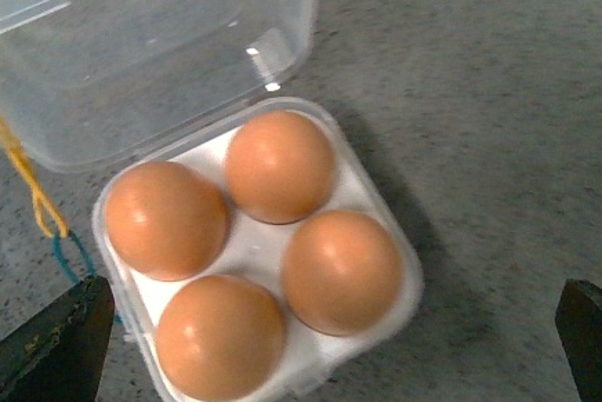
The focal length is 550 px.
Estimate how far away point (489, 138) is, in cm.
24.4
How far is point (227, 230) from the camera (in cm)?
20.1
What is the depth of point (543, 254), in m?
0.224
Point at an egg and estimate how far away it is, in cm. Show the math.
Pixel: (167, 218)
Edges: (109, 192), (221, 248)
Size in the image = √((221 − 109)² + (248 − 192)²) = 125 px
Actual size ≈ 4.3 cm
Depth = focal length × actual size / size in the image = 550 × 4.3 / 125 = 18.9 cm
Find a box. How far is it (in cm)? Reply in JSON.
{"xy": [144, 82], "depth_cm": 20.7}
